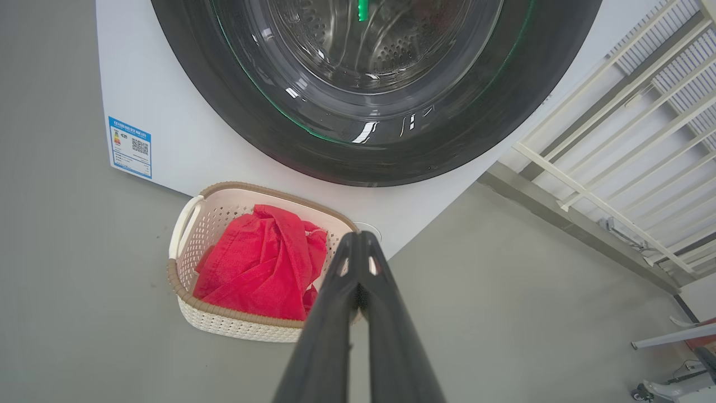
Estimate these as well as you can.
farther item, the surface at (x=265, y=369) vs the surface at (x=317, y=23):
the surface at (x=265, y=369)
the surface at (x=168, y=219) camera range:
50.2 cm
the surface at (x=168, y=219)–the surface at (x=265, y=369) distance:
32.7 cm
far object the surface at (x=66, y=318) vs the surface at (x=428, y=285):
the surface at (x=428, y=285)
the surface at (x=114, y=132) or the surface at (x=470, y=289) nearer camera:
the surface at (x=114, y=132)
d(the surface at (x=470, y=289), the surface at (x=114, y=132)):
99.8 cm
